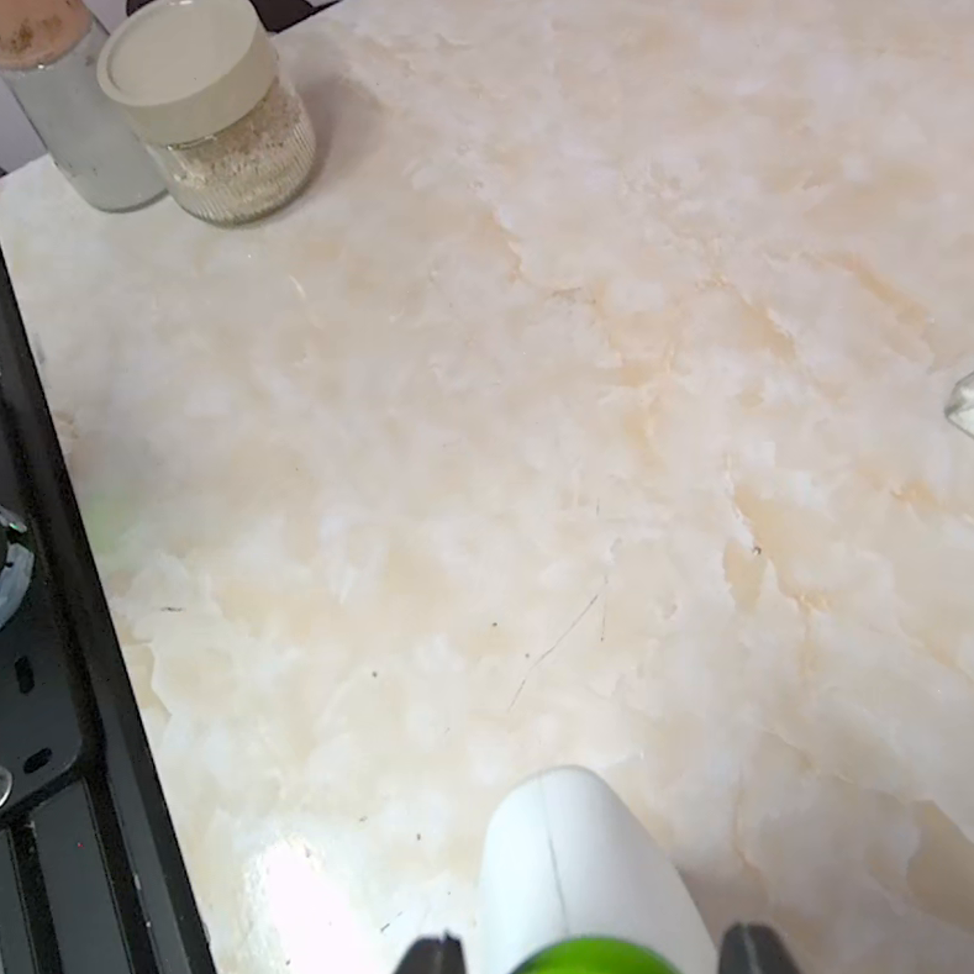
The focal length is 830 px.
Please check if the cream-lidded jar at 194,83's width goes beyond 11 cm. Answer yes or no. No
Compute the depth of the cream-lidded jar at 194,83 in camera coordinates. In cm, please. About 37.6 cm
